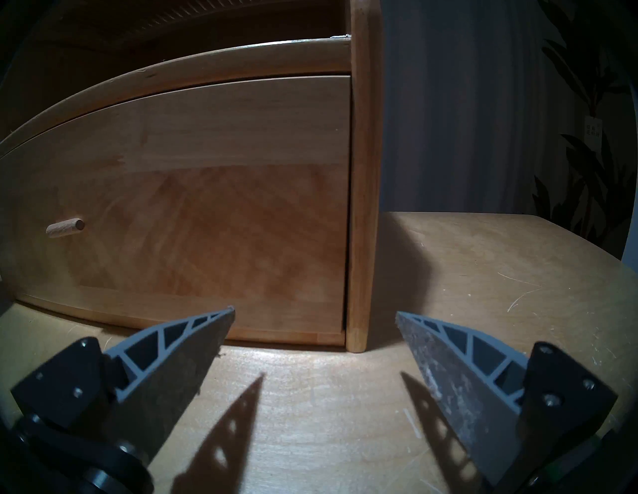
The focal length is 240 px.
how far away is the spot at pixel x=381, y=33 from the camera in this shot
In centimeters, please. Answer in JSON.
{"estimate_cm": 9.0}

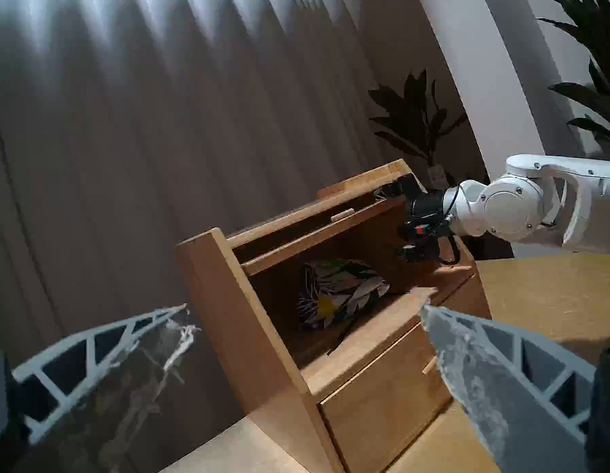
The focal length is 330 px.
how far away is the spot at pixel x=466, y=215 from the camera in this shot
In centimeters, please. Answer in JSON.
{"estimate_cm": 42.9}

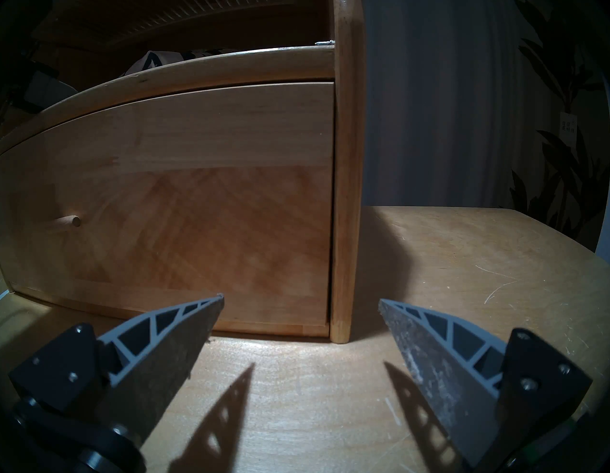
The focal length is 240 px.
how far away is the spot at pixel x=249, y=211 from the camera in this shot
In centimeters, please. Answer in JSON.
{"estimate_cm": 12.2}

